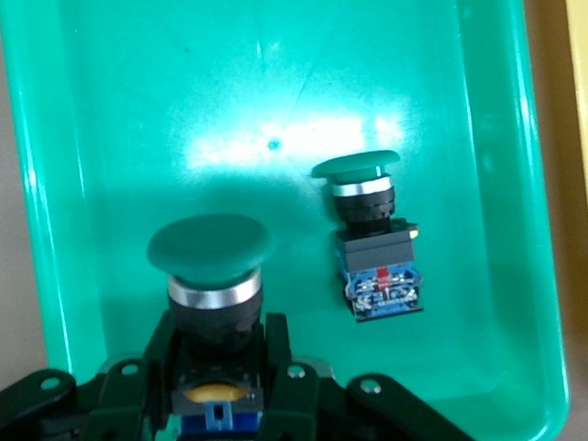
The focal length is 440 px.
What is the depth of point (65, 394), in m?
0.11
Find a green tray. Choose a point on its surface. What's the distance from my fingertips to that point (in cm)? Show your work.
Where the fingertips would meet: at (226, 339), depth: about 16.4 cm
Green tray: at (199, 55), depth: about 23.5 cm
Forward = object depth - fingertip depth = 23.5 - 16.4 = 7.1 cm
Right of the fingertips: about -2.0 cm
Down from the fingertips: about -12.8 cm
Total distance = sqrt(forward^2 + right^2 + down^2) = sqrt(7.1^2 + (-2.0)^2 + (-12.8)^2) = 14.8 cm
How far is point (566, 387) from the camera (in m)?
0.21
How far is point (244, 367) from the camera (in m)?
0.13
